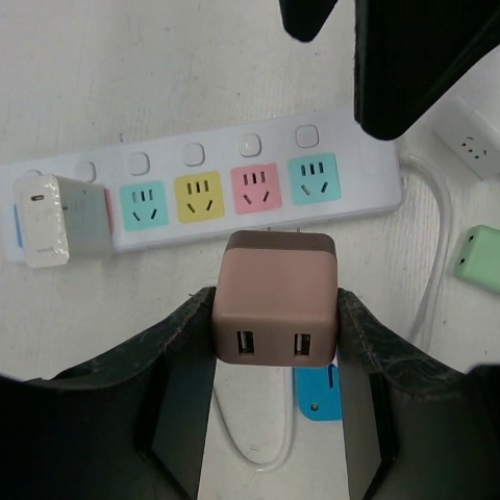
Prompt: After rotating this photo by 360 degrees, is the white adapter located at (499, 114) to the left or right of the plug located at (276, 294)?
Response: right

Prompt: Is the power strip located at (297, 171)'s pixel column index in the image lower than the white adapter's?
Response: yes

Prompt: If a scanner read this picture from top to bottom, which of the plug or the power strip would get scanned last?
Response: the plug

Prompt: If the plug were put where the power strip is and the power strip where the plug is, would the power strip be moving away from the camera?
Response: no

Prompt: Would a depth camera at this viewpoint give the white adapter a greater depth reading than the plug?
Response: yes

